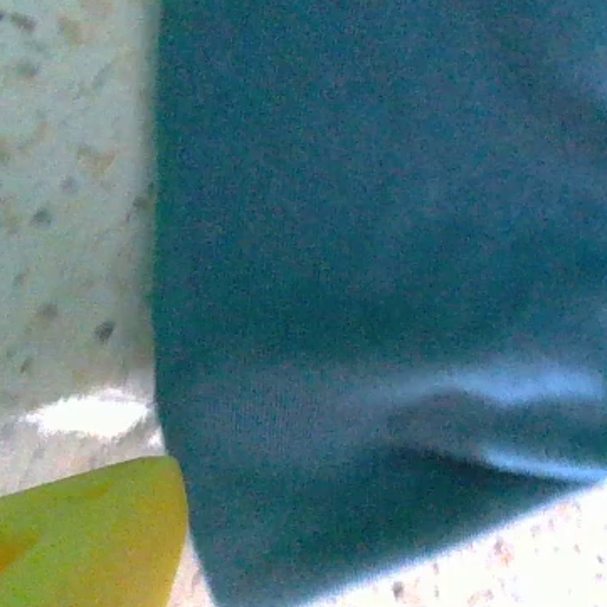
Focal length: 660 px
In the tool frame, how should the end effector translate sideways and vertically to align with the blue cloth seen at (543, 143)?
2.4 centimeters to the right, then 3.6 centimeters up
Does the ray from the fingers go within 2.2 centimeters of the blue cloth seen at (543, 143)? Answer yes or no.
no
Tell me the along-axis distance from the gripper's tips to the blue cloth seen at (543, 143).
5.0 centimeters
